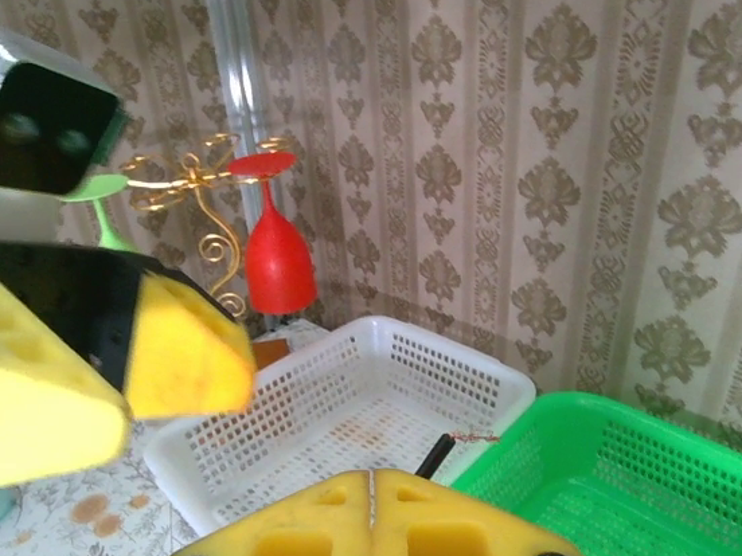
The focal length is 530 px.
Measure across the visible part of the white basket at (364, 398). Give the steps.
Real size ≈ 36.1 cm
Opposite edges: (164, 492), (481, 353)
Size in the image = √((481 - 164)² + (492 - 353)²) = 346 px
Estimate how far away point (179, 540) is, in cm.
54.2
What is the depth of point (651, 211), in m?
0.473
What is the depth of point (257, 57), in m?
0.780
